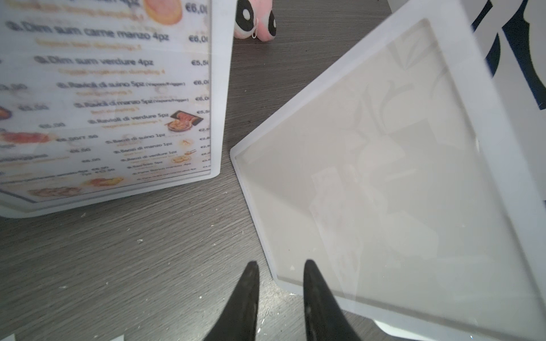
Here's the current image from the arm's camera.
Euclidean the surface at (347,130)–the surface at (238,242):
17.2 cm.
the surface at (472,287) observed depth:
9.9 cm.
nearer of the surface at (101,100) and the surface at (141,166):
The surface at (101,100).
